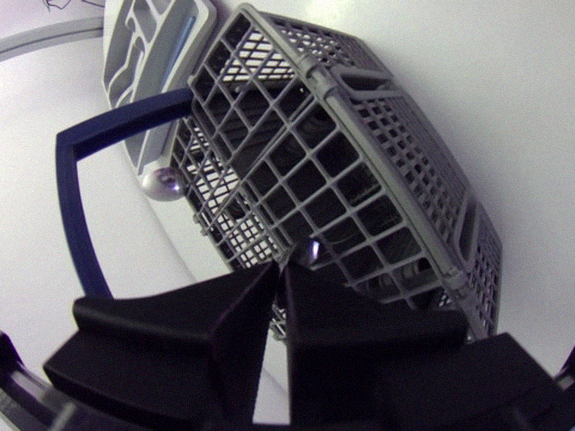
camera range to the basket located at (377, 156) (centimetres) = 9.2
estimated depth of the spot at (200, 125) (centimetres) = 14.8
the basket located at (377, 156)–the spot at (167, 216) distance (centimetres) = 58.3
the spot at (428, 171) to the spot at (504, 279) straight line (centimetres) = 14.4
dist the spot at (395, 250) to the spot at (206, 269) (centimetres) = 50.1
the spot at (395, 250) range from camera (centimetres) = 10.4
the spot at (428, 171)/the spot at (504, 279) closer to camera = spot at (428, 171)
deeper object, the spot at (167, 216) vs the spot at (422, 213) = spot at (167, 216)
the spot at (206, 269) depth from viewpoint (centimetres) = 54.6
